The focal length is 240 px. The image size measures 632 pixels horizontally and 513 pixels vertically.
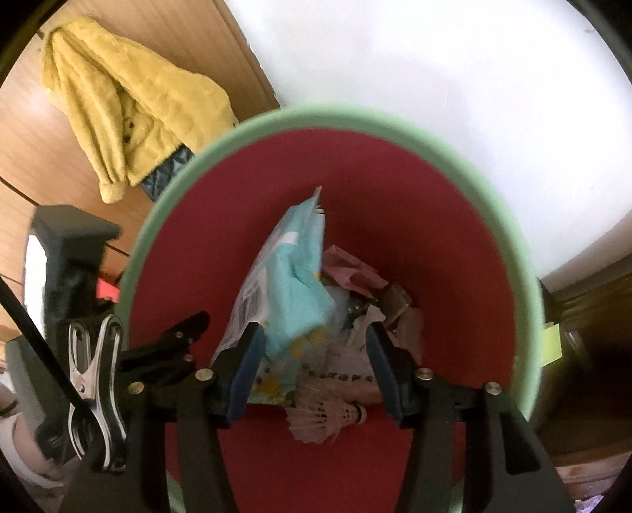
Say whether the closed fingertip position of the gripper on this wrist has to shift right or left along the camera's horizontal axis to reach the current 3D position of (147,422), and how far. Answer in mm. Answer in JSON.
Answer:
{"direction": "left", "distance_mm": 54}

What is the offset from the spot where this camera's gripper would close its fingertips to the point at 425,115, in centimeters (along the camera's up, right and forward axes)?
(26.2, 16.6, 16.9)

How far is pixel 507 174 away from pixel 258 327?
34.3 cm

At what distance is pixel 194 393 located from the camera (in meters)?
0.064

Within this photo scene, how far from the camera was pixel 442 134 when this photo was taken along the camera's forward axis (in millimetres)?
298

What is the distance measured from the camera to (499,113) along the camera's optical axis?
0.604 feet

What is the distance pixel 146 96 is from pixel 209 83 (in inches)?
5.58

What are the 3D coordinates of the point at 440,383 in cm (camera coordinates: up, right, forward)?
(-4.2, 4.3, 7.0)

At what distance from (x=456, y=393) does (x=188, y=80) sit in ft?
1.819

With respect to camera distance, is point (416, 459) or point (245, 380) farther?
point (245, 380)

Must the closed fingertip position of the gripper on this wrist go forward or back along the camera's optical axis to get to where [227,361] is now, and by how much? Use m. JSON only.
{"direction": "back", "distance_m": 0.044}

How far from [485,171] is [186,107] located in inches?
20.16

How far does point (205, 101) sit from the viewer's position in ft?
1.133

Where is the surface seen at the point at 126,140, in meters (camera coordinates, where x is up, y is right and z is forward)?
(0.301, -0.464, 0.408)

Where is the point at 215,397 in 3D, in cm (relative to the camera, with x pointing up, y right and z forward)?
(-4.5, -3.4, 6.8)

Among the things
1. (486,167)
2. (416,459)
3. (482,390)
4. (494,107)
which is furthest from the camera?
(486,167)

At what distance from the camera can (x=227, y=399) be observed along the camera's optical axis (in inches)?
2.66

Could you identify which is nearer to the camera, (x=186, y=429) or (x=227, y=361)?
(x=186, y=429)

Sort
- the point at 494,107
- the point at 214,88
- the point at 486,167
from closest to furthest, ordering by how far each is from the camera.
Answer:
1. the point at 494,107
2. the point at 486,167
3. the point at 214,88

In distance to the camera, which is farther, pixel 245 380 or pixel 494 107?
pixel 494 107

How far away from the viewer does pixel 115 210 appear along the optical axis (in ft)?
1.891

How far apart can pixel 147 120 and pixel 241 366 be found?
1.927ft

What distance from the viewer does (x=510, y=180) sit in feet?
0.772

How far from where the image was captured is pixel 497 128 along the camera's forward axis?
0.203m

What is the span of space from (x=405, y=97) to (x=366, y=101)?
4.25 inches

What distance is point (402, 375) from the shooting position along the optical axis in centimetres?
7.8

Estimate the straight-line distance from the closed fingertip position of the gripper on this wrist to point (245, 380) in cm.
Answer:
5.4
